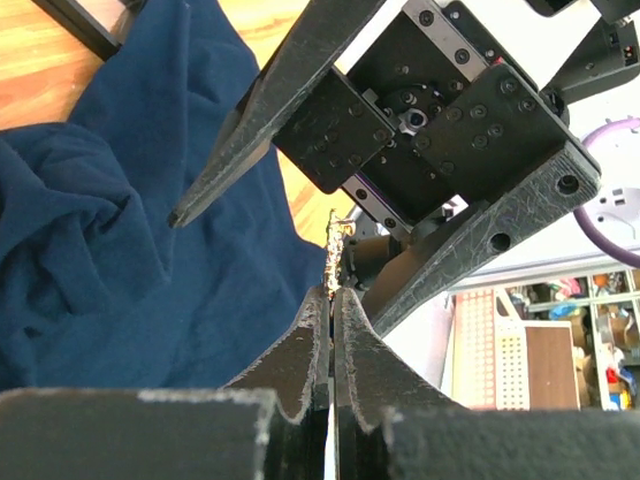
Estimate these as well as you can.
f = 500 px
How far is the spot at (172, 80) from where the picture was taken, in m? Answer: 0.377 m
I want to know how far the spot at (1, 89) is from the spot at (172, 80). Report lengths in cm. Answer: 11.2 cm
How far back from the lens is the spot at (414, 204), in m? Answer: 0.231 m
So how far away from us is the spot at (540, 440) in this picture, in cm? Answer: 3.2 cm
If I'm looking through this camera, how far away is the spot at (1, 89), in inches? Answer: 12.2 in
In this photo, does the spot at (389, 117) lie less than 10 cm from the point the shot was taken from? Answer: nope
